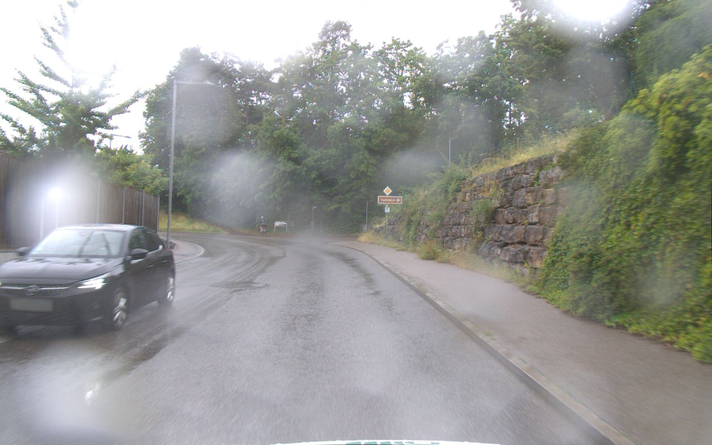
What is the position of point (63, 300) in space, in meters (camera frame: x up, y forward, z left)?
(-1.09, 8.37, 4.16)

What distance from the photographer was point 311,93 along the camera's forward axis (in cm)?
5769

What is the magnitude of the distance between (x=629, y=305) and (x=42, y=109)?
22.6 metres

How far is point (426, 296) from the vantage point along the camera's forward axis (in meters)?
12.4

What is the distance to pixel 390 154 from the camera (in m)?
55.7

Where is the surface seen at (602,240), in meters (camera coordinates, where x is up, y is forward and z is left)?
(-0.31, 8.85, -3.55)

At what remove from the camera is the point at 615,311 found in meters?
8.39

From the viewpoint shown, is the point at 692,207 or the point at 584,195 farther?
the point at 584,195

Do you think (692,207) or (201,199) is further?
(201,199)

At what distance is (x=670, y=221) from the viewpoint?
8.26 m

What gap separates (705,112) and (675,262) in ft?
6.07

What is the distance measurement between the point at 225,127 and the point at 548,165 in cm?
5965

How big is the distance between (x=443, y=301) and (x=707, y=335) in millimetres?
5001

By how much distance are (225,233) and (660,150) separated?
53.6 meters

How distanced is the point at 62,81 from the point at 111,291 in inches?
744

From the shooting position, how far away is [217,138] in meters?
68.5

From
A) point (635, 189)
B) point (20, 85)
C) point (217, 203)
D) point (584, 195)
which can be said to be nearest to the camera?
point (635, 189)

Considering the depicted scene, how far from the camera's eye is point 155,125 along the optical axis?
246ft

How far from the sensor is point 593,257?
28.8 ft

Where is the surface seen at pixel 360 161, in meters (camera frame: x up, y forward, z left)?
(4.98, 54.75, 0.13)

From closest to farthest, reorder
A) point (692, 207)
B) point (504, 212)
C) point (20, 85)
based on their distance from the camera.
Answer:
point (692, 207), point (504, 212), point (20, 85)

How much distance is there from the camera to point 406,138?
54506 millimetres
